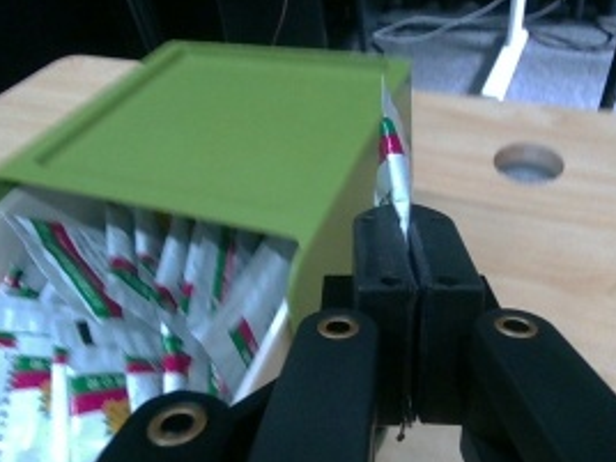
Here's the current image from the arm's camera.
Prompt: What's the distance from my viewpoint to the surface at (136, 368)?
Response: around 18.6 cm

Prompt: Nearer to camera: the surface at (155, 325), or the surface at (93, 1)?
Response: the surface at (155, 325)

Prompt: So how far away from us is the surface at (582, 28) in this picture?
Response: around 177.1 cm

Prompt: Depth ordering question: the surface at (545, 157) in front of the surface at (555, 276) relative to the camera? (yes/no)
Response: no

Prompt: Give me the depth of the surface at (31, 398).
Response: around 18.6 cm

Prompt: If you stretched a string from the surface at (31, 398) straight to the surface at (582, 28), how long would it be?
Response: around 210.6 cm

